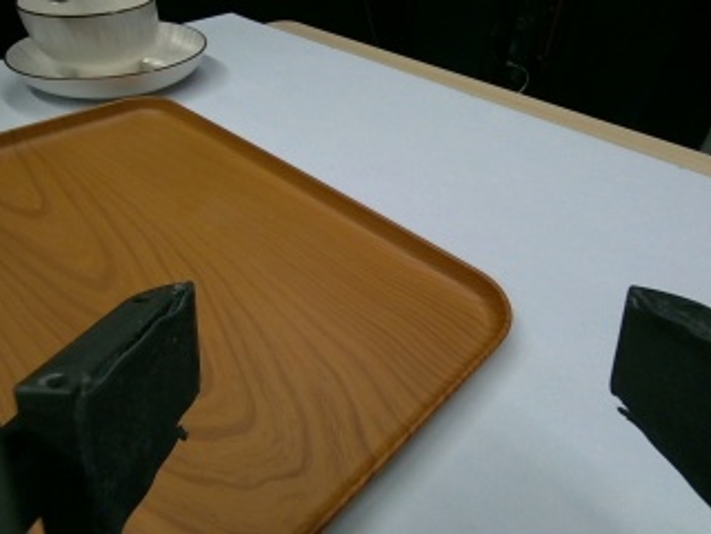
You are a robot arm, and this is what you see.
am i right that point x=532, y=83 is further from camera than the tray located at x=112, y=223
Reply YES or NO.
YES
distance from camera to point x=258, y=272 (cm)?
27.2 cm
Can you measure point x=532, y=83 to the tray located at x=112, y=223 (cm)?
161.1 cm
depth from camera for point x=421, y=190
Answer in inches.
13.5 in
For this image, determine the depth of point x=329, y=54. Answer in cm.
55.2 cm
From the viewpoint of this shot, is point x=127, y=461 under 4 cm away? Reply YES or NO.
NO
